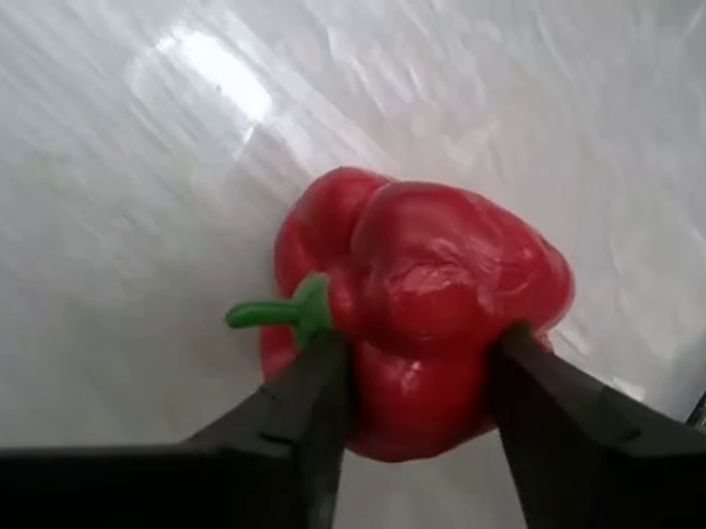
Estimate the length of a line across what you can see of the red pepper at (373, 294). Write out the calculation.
Actual span ≈ 5.7 cm
Opposite edges: (278, 235), (484, 364)
Span in pixels = √((484 − 278)² + (364 − 235)²) = 243 px
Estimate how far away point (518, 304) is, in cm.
10.1
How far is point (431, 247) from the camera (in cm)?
9.5
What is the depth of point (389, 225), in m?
0.098
